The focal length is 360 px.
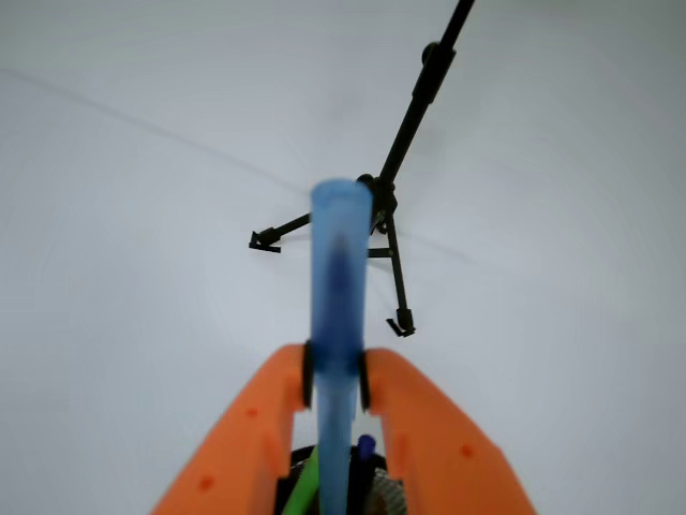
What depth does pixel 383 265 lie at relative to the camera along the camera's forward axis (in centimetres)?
42.3

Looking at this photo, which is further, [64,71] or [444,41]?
[64,71]

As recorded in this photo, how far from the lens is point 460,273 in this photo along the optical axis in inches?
18.07

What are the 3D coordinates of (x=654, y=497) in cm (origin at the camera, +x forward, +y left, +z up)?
(29.8, -25.0, -19.5)

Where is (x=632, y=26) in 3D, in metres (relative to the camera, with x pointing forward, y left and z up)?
(0.332, -0.257, 0.220)

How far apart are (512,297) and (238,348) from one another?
0.330 metres

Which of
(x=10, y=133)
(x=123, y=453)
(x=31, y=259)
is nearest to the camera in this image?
(x=123, y=453)

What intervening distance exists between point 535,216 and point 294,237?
0.948 feet

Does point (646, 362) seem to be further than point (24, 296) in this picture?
Yes

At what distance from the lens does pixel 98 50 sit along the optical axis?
0.424 metres

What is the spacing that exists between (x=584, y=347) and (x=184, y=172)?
0.504 meters

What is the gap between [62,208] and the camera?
0.333 m

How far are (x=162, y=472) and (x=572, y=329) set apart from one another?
1.433 feet

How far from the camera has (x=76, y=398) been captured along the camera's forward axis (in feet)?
0.740

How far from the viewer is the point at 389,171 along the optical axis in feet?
1.081

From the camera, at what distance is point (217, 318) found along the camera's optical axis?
300mm

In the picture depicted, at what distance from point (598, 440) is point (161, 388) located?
36.4cm

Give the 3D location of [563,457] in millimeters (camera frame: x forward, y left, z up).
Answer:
(302, -172, -160)

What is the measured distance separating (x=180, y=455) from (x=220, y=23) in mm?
412

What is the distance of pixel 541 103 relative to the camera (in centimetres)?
37.9

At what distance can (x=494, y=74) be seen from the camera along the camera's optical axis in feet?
1.216

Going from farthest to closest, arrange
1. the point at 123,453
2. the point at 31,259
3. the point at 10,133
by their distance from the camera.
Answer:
the point at 10,133 → the point at 31,259 → the point at 123,453

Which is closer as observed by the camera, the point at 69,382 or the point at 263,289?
the point at 69,382
